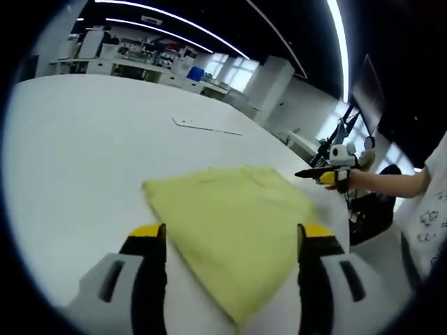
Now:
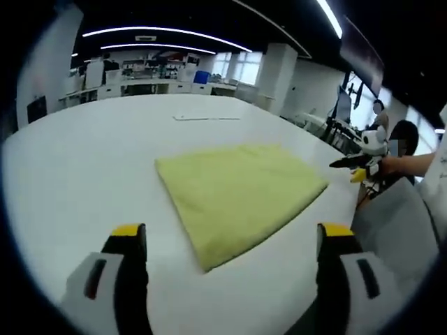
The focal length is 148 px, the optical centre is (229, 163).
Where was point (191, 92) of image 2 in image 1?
[181, 87]
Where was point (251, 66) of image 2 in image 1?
[244, 73]
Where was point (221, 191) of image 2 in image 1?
[254, 249]
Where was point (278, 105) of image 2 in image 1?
[263, 118]
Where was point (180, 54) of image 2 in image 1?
[178, 45]
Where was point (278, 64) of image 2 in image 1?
[273, 77]
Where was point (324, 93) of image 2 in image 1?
[310, 114]
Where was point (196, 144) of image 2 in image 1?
[209, 171]
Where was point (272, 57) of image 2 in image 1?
[269, 69]
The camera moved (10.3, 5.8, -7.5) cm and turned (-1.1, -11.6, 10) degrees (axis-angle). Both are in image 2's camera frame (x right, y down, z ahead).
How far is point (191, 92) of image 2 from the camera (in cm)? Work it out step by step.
Same point in image 1: (181, 87)
Lens distortion: too large to triangulate
Depth ~ 224.2 cm
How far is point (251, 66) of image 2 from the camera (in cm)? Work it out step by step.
Same point in image 1: (244, 73)
Lens distortion: too large to triangulate
Depth ~ 510.9 cm
